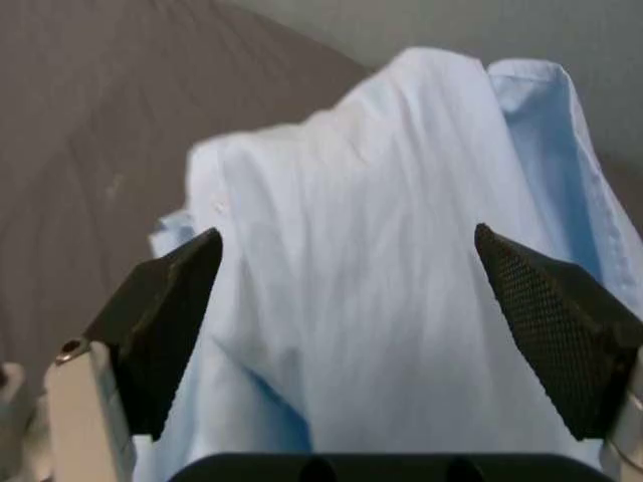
Measured from the camera, the point at x=542, y=333 is 3.6 inches away.
Measured from the camera, the point at x=590, y=404 is 3.0 inches away.
Measured from the camera, the point at x=536, y=330 is 3.7 inches away.
The straight-line distance between the point at x=542, y=333 and the point at x=590, y=404 is 0.7 inches.
